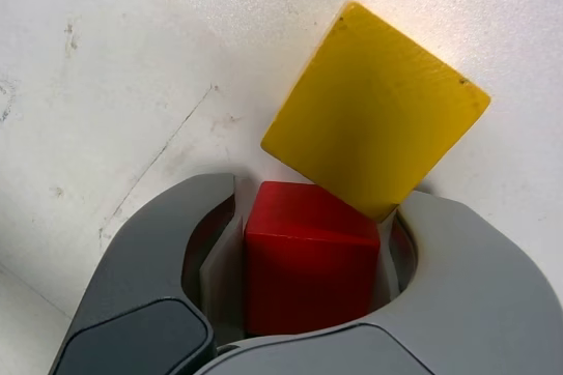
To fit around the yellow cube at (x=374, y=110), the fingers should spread 4 cm.
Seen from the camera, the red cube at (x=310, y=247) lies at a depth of 11 cm.
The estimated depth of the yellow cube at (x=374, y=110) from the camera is 10 cm.
